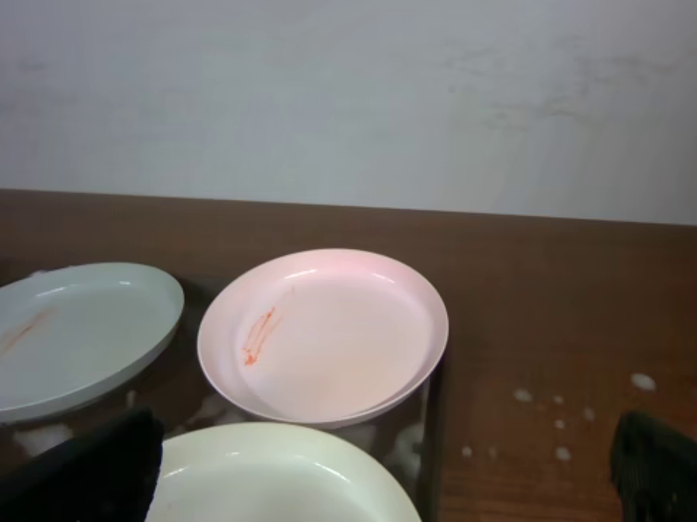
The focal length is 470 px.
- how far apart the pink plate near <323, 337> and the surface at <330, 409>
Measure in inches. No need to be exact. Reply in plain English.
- The distance of the pink plate near <323, 337> from the surface at <330, 409> is about 3 inches.
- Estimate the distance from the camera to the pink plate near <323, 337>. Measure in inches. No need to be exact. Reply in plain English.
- The z-distance from the camera to the pink plate near <323, 337> is 15 inches.
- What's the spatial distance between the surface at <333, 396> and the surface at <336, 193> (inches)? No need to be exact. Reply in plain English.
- The vector from the surface at <333, 396> to the surface at <336, 193> has a length of 14 inches.
